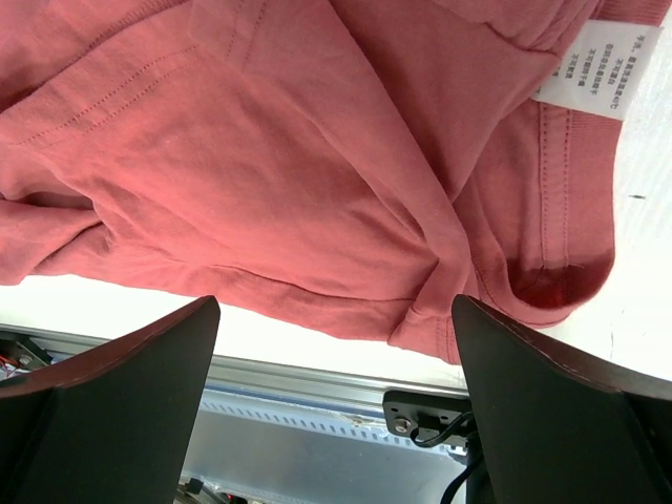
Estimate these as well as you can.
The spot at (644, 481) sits 2.4 inches from the camera.
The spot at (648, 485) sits 2.4 inches from the camera.
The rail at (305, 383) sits 14.5 inches from the camera.
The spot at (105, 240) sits 10.0 inches from the camera.
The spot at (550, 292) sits 7.5 inches from the camera.
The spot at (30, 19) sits 6.6 inches from the camera.
